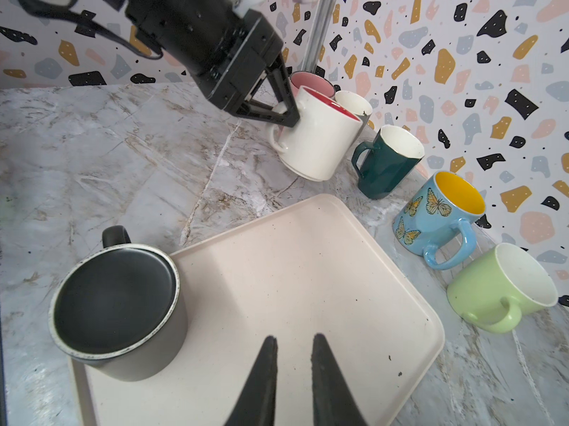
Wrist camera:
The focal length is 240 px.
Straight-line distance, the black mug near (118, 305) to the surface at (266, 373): 156 mm.
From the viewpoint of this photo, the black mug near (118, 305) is 179 mm away.
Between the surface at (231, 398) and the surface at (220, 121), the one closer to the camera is the surface at (231, 398).
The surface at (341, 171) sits 495 mm from the camera.
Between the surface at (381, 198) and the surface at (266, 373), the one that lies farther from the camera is the surface at (381, 198).
